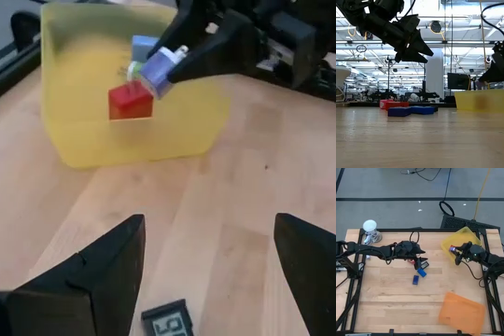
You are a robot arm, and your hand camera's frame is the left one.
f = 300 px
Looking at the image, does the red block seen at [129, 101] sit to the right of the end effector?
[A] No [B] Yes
A

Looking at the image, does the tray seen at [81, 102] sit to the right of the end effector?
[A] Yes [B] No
B

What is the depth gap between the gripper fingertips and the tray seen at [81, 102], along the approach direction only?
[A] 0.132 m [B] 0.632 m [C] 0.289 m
C

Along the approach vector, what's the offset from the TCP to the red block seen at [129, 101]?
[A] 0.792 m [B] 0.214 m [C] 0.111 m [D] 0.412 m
B

